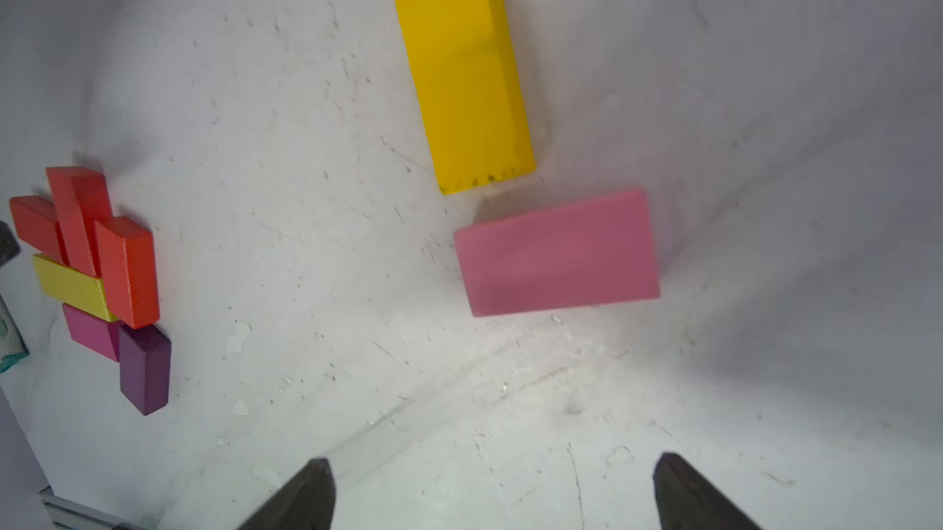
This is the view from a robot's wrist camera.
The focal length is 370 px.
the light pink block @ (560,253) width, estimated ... 2.9 cm
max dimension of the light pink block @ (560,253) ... 6.0 cm
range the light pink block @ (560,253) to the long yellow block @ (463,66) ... 5.9 cm
